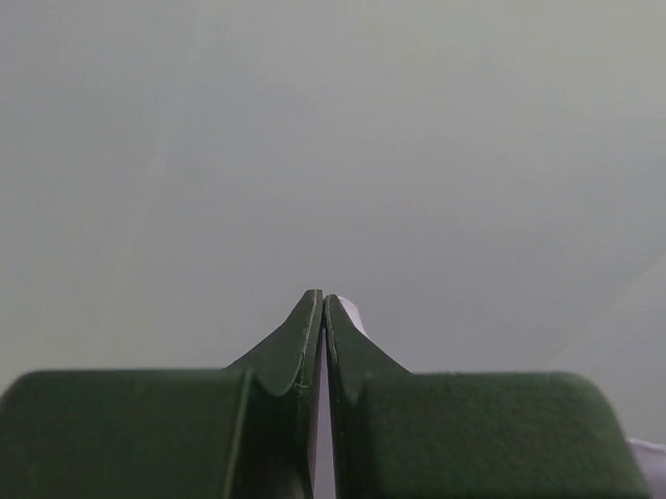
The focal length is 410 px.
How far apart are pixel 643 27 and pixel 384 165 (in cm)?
32.5

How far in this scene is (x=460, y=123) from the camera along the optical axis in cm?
46.5

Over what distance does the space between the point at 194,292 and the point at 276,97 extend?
0.846ft

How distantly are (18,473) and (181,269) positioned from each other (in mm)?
481

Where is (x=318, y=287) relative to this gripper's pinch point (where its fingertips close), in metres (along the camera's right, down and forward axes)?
(-0.007, 0.029, 0.408)

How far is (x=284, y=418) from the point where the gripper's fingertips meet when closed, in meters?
0.10

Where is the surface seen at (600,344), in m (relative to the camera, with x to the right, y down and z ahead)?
(0.524, 0.173, 0.766)

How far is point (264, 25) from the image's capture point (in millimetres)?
359

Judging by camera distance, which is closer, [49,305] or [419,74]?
[419,74]

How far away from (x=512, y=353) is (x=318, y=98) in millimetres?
629

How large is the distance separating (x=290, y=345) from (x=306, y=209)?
0.40 metres

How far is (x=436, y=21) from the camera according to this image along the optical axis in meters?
0.39

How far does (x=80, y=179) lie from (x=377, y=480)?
17.70 inches

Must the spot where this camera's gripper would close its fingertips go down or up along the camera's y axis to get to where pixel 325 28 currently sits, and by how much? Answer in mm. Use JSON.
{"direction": "up", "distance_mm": 225}

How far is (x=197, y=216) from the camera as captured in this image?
0.45 meters

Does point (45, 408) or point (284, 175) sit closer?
point (45, 408)

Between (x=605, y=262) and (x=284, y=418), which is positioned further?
(x=605, y=262)

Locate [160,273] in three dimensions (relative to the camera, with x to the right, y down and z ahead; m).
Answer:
(-0.194, 0.024, 0.482)

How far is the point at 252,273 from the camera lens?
1.696 feet

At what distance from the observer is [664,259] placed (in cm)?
71.1

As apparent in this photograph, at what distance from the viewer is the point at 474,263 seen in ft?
1.99

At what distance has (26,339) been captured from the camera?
48.2 cm

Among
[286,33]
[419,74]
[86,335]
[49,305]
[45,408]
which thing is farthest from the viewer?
[86,335]

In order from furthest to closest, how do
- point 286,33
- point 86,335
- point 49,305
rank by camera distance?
point 86,335
point 49,305
point 286,33

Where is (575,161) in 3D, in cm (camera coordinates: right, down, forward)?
(33.6, -12.3, 54.1)

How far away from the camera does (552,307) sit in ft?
2.38

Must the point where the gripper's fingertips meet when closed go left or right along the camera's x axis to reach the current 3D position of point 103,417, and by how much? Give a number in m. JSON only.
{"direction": "left", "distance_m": 0.016}
